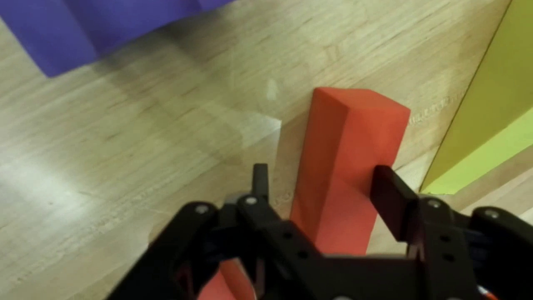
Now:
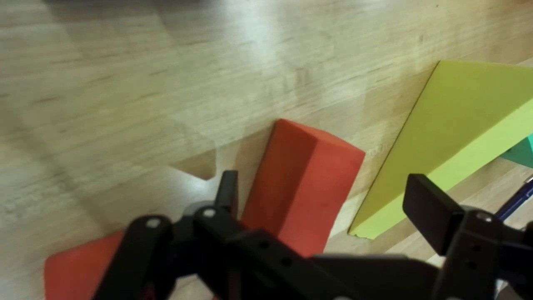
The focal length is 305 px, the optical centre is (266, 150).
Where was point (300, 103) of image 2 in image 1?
[335, 80]
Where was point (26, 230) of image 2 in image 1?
[130, 227]
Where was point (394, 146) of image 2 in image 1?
[466, 94]
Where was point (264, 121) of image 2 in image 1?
[300, 106]
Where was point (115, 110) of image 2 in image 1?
[164, 130]
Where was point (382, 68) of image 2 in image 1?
[434, 13]
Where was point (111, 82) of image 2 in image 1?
[154, 110]
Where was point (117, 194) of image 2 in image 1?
[185, 193]
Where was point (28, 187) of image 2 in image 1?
[121, 199]
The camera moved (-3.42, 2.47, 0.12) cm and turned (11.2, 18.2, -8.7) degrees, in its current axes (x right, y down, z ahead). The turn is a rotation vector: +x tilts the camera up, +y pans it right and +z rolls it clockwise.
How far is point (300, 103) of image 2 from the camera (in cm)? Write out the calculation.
Same point in image 1: (335, 80)
Lens distortion: small
Corrected for the turn = (335, 80) rotated by (-11.2, -18.2, 8.7) degrees = (241, 145)
Disparity in x = 241 - 300 = -59 px
Pixels from centre = 241 - 266 = -25 px
Depth = (focal length * move right - pixels from centre * move ahead) / disparity = (305 * (-3.42) - (-25) * 0.12) / (-59) = (-1043.1 - (-3)) / (-59) = -1040.1 / (-59) = 17.6 cm
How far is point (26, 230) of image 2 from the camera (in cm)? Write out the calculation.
Same point in image 1: (130, 227)
Lens distortion: small
Corrected for the turn = (130, 227) rotated by (-11.2, -18.2, 8.7) degrees = (-50, 286)
Disparity in x = -50 - 26 = -76 px
Pixels from centre = -50 - 266 = -316 px
Depth = (focal length * move right - pixels from centre * move ahead) / disparity = (305 * (-3.42) - (-316) * 0.12) / (-76) = (-1043.1 - (-37.92)) / (-76) = -1005.18 / (-76) = 13.2 cm
